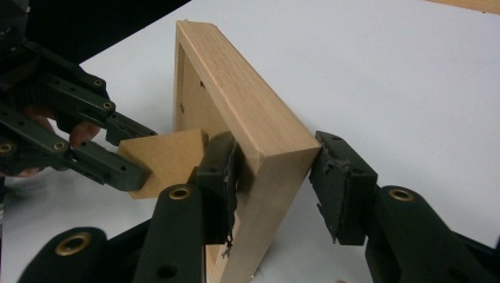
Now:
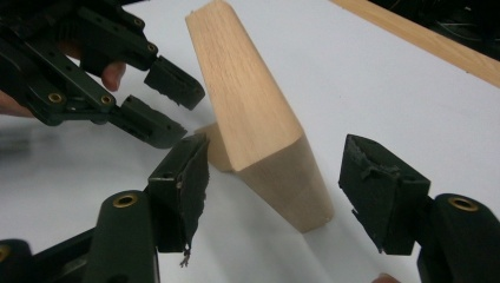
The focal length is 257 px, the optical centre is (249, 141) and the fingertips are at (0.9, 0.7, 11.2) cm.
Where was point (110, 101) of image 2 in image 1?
[63, 147]
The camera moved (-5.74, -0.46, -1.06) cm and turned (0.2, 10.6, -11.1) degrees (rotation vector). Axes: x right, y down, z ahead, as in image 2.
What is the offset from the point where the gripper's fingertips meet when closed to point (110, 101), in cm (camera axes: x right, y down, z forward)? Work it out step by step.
Same point in image 1: (63, 147)
Lens distortion: small
Corrected for the turn = (63, 147) rotated by (-0.2, -10.6, 11.1) degrees = (-19, 102)
Shift in x = -19 - 110 = -129 px
Pixels from centre = -19 - 249 = -268 px
Depth = (focal length × move right - pixels from centre × move ahead) / shift = (257 × (-5.74) - (-268) × (-1.06)) / (-129) = (-1475.18 - 284.08) / (-129) = -1759.26 / (-129) = 13.6 cm
Right of the camera = (x - centre x) × depth / focal length = (110 - 249) × 13.6 / 257 = -7.4 cm
Down from the camera = (y - centre y) × depth / focal length = (101 - 141) × 13.6 / 257 = -2.1 cm
From the fingertips = (right, down, depth) - fingertips = (-7.4, -2.1, 13.6) - (0.9, 0.7, 11.2) = (-8.3, -2.8, 2.4) cm
If I closed now, would that point be between the fingertips? no
